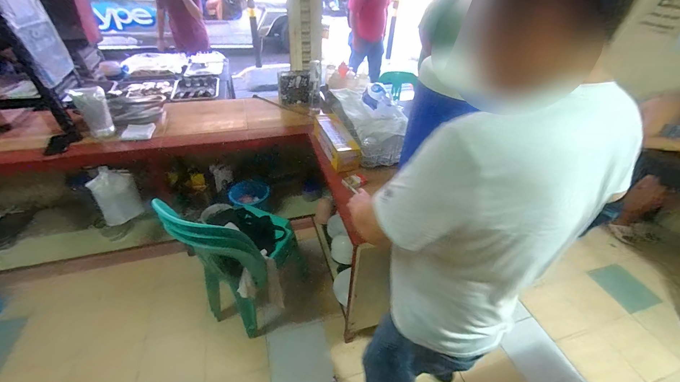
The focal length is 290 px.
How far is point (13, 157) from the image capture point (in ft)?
4.91

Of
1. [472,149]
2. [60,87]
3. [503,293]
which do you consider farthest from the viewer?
[60,87]

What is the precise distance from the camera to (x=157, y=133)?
1485 millimetres

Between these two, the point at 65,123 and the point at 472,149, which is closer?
the point at 472,149

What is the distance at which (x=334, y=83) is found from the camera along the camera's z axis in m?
1.86

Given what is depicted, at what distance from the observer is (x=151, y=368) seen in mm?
1517

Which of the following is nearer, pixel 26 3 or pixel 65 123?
pixel 26 3

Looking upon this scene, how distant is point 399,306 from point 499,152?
0.54 meters

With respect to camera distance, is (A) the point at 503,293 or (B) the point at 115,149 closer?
(A) the point at 503,293

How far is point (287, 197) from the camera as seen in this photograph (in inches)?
87.60

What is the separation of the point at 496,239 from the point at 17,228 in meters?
2.53

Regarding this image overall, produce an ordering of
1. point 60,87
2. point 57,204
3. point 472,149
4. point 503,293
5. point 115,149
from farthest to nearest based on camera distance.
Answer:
point 57,204, point 115,149, point 60,87, point 503,293, point 472,149

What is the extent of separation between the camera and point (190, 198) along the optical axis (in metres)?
2.03

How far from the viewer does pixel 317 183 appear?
2.21 m

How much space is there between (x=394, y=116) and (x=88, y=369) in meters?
2.14

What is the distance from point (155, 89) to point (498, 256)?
91.21 inches

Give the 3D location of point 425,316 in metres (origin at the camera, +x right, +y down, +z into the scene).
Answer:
(0.214, 0.314, 0.720)

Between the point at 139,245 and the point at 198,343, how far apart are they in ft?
2.70

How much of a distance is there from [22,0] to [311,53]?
183.9 cm

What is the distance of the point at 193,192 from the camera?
6.642 feet

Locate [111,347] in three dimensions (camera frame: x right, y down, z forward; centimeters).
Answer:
(-128.9, 88.2, 162.4)

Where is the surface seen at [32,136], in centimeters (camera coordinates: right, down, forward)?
(-183.9, -32.5, 172.4)

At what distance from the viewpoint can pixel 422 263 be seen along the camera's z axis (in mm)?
686
